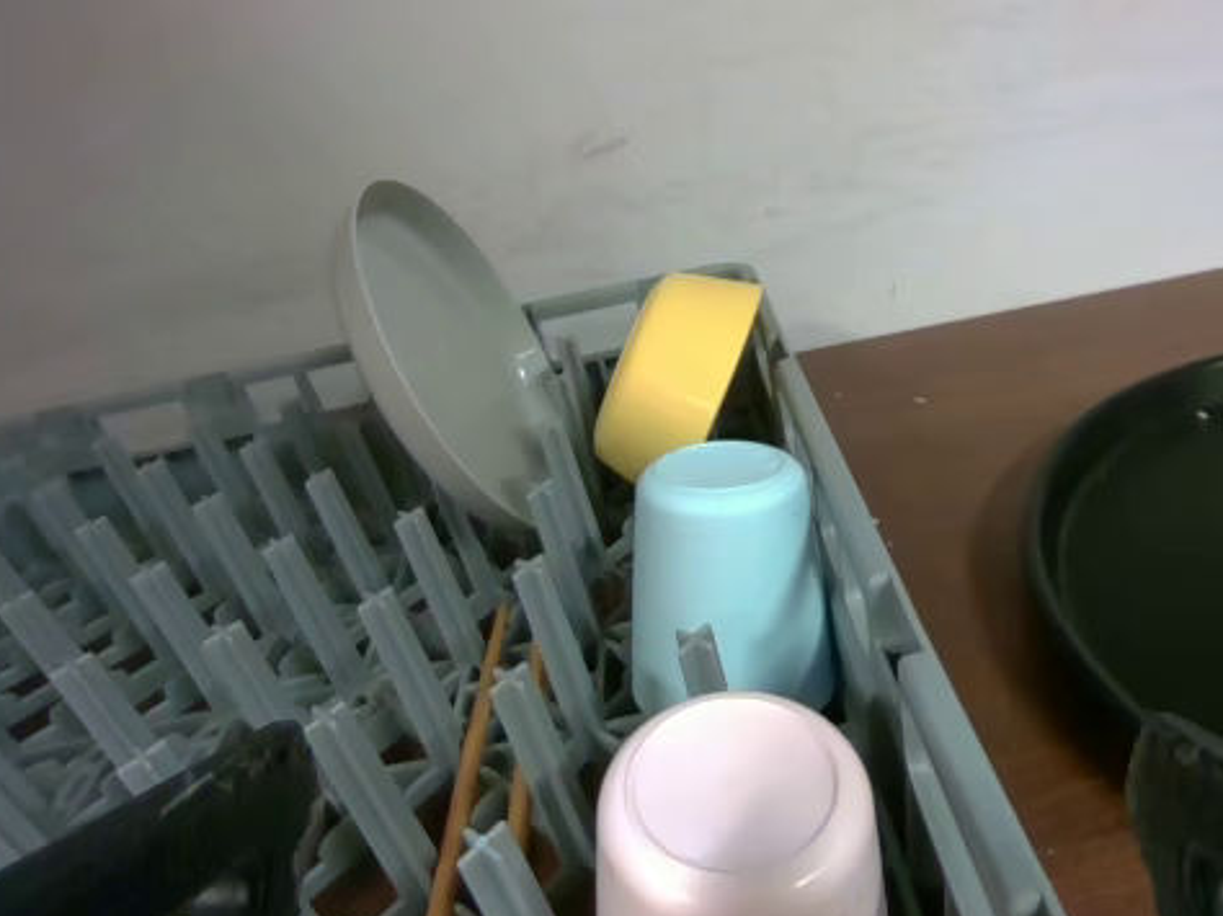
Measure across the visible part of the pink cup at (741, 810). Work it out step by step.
True size ≈ 5.9 cm
Opposite edges: (597, 810), (875, 810)
Size in the image = 875 - 597 = 278 px
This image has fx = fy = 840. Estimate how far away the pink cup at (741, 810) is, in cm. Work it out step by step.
Distance from the camera = focal length · true size / size in the image = 840 · 5.9 / 278 = 17.8 cm
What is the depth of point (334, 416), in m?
0.511
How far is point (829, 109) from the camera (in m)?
0.547
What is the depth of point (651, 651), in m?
0.283
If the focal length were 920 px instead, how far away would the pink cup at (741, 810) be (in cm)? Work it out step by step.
Distance from the camera = focal length · true size / size in the image = 920 · 5.9 / 278 = 19.5 cm
